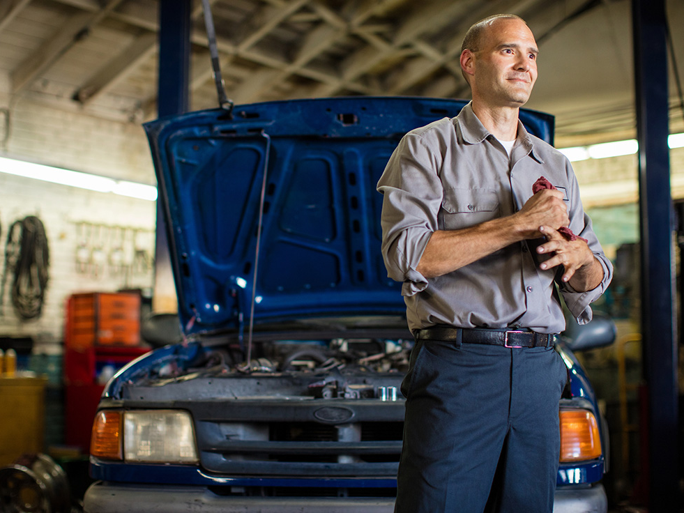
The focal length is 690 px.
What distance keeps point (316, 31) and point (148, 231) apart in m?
3.42

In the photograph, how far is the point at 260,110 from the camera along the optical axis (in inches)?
101

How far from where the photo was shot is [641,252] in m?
4.24

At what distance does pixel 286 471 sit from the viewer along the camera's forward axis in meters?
2.05

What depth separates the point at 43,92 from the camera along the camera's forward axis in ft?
25.0

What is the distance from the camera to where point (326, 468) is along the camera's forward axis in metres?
2.04

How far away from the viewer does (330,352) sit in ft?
9.76

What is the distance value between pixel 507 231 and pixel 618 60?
250 inches

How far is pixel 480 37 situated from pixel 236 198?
5.06 ft

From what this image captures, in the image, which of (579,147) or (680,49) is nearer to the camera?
(680,49)

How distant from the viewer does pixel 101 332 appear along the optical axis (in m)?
6.82

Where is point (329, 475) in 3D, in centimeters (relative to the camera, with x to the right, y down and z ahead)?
(-4, 64, 203)

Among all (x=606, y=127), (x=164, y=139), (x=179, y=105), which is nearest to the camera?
(x=164, y=139)

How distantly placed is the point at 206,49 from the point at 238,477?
609 centimetres

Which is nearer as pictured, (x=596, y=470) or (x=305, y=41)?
(x=596, y=470)

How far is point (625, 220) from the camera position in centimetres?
758

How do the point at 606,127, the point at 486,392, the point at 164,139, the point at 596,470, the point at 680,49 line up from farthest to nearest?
the point at 606,127, the point at 680,49, the point at 164,139, the point at 596,470, the point at 486,392

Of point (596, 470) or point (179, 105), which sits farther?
point (179, 105)

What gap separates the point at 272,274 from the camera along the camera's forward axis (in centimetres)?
288

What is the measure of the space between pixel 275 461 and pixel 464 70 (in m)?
1.32

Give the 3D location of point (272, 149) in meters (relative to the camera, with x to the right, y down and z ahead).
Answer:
(-0.27, -0.42, 2.69)

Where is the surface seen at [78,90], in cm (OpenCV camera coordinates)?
(-305, -192, 787)

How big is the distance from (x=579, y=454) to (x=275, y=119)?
60.6 inches
